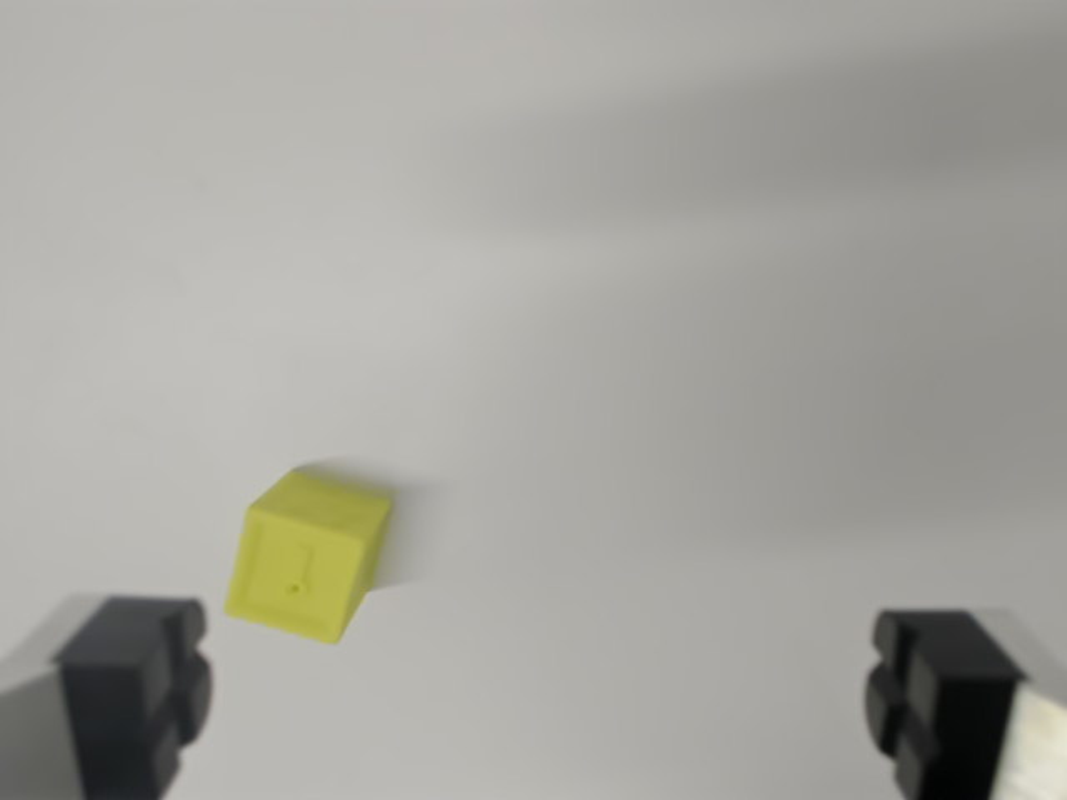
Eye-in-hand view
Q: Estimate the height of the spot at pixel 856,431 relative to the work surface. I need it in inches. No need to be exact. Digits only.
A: 0
